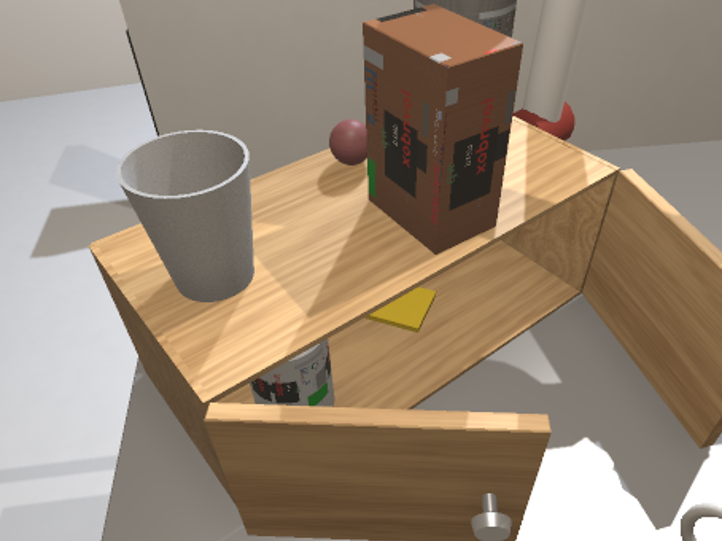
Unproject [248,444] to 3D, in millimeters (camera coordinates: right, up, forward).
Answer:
(-74, -116, 393)

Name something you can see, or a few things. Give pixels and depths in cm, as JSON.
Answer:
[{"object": "cup", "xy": [201, 221], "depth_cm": 40.1}, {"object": "box", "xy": [438, 121], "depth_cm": 42.1}, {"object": "ball", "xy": [349, 142], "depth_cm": 57.2}]

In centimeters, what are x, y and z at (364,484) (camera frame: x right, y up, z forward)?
(0.3, -15.2, 41.6)

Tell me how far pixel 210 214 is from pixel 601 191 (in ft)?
1.314

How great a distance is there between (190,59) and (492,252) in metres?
0.477

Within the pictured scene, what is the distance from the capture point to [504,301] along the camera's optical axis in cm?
67.7

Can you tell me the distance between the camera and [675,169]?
88.5 centimetres

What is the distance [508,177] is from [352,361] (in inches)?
9.49

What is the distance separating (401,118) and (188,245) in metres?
0.182

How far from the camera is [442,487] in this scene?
1.351ft

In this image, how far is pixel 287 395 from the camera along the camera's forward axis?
1.673 ft

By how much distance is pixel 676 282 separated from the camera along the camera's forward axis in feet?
1.715

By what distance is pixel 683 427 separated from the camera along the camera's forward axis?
1.794 feet

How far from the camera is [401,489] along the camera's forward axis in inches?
16.43

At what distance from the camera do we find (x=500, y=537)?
0.396 m
